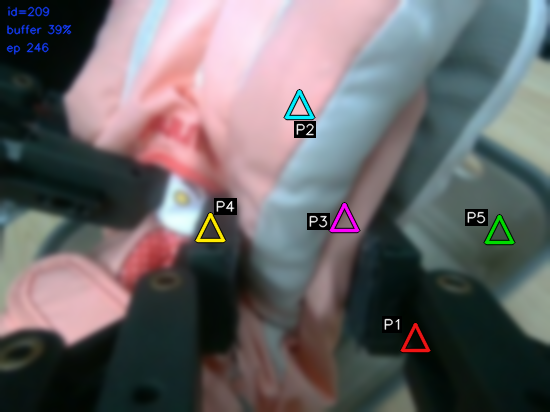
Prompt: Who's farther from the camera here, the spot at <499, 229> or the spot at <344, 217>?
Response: spot at <499, 229>

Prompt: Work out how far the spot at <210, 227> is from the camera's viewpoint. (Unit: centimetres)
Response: 8

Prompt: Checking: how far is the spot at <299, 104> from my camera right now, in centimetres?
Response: 7

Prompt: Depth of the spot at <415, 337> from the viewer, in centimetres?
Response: 7

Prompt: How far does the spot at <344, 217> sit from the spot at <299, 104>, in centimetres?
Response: 3

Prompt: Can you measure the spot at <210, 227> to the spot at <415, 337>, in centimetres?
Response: 5

